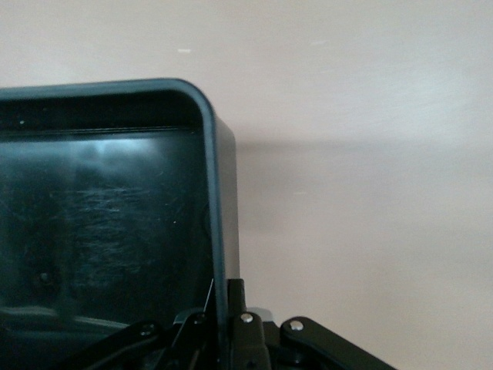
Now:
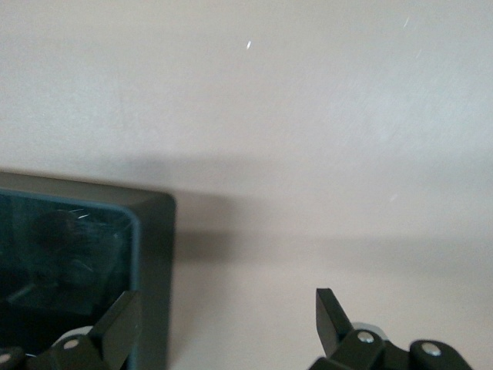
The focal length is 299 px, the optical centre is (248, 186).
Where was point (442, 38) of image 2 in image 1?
[341, 58]
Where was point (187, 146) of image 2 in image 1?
hidden
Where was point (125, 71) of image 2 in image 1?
[74, 62]
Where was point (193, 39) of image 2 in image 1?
[133, 39]
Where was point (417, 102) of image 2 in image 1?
[319, 111]
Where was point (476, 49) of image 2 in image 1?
[368, 71]
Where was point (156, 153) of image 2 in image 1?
hidden
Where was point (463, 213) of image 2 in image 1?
[351, 209]
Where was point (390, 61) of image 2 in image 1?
[297, 73]
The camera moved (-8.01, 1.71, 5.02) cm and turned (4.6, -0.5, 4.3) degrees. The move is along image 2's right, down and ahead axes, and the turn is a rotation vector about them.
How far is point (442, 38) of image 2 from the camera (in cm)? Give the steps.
Match in image 1: (341, 58)
Lens distortion: small
Without the rotation = (341, 58) rotated by (-4.6, 0.5, -4.3) degrees = (332, 79)
Shift in x = 332 - 442 = -110 px
Pixels from centre = 332 - 248 = 84 px
Depth = (focal length * move right - pixels from centre * move ahead) / shift = (299 * (-8.01) - 84 * 5.02) / (-110) = (-2394.99 - 421.68) / (-110) = -2816.67 / (-110) = 25.6 cm
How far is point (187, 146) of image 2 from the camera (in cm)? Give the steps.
Match in image 1: hidden, so can't triangulate
Depth ~ 29.7 cm
